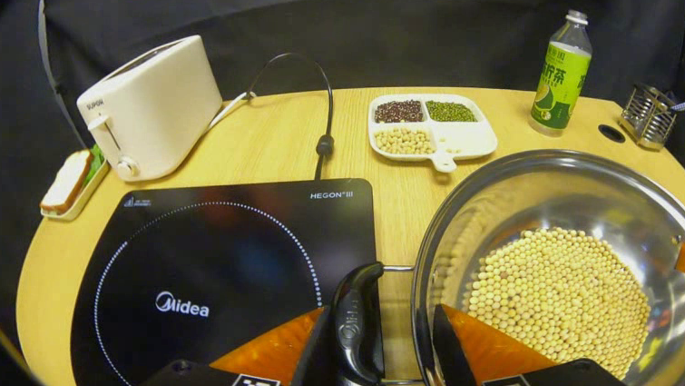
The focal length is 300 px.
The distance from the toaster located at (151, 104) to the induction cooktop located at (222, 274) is 0.253 m.
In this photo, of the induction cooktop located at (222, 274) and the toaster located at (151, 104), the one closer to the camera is the induction cooktop.
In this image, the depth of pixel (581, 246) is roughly 0.176 m.
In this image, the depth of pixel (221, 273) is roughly 0.173 m.
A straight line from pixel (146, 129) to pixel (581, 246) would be 0.465 m long.
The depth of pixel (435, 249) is 0.147 m.
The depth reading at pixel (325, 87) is 0.571 m.
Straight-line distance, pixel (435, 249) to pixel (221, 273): 0.135 m.
